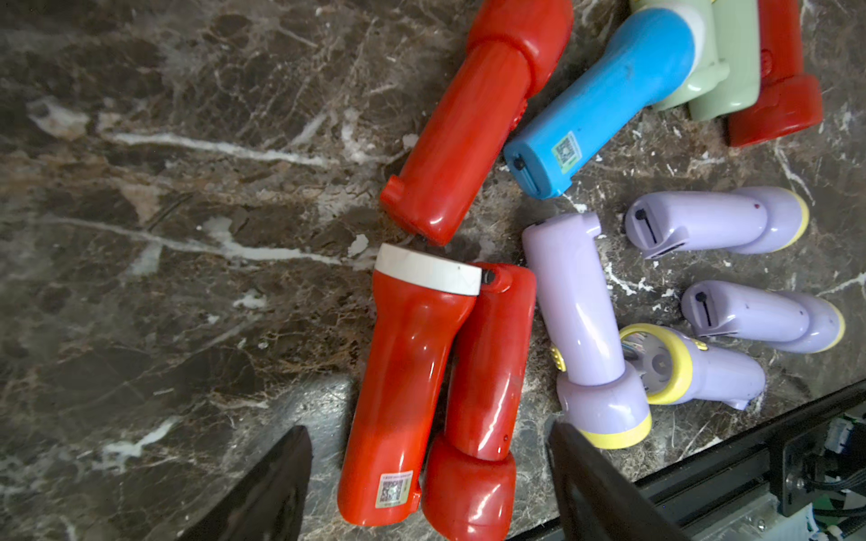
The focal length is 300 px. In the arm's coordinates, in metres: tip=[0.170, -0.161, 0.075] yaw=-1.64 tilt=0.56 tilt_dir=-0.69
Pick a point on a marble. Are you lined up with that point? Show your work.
Marble: pixel (209, 130)
Spot straight below the gripper: (399, 394)
Gap right in the picture ≈ -0.077 m
Gap up in the picture ≈ 0.106 m
Picture right, in the arm's axes = (cos(yaw), sin(yaw)) = (cos(-1.64), sin(-1.64)) = (-0.069, -0.998)
Picture up, in the arm's axes = (-sin(yaw), cos(yaw)) = (0.998, -0.069)
Move = gap right * picture right + gap up * picture up = -0.077 * (-0.069, -0.998) + 0.106 * (0.998, -0.069) = (0.111, 0.070) m
Target = tip + move = (0.170, -0.161) + (0.111, 0.070) = (0.281, -0.091) m
Distance to move = sqrt(0.111^2 + 0.070^2) = 0.131 m
Lined up (within 0.02 m)? 0.131 >= 0.02, so no
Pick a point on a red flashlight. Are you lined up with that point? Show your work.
Red flashlight: pixel (521, 30)
Spot straight below the gripper: (399, 394)
Gap right in the picture ≈ 0.054 m
Gap up in the picture ≈ 0.148 m
Picture right, in the arm's axes = (cos(yaw), sin(yaw)) = (cos(-1.64), sin(-1.64)) = (-0.069, -0.998)
Picture up, in the arm's axes = (-sin(yaw), cos(yaw)) = (0.998, -0.069)
Move = gap right * picture right + gap up * picture up = 0.054 * (-0.069, -0.998) + 0.148 * (0.998, -0.069) = (0.144, -0.064) m
Target = tip + move = (0.170, -0.161) + (0.144, -0.064) = (0.314, -0.225) m
Distance to move = sqrt(0.144^2 + (-0.064)^2) = 0.158 m
Lined up (within 0.02 m)? 0.158 >= 0.02, so no
